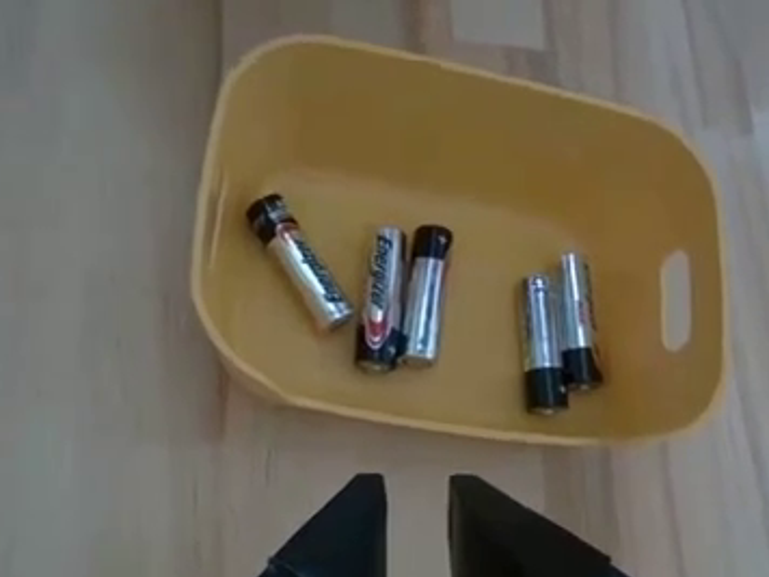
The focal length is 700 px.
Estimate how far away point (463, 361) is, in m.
0.248
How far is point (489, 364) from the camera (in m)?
0.250
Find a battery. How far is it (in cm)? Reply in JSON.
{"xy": [277, 230], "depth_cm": 23.3}
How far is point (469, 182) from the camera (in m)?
0.252
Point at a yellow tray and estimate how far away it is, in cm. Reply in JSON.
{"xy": [392, 139], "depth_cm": 23.5}
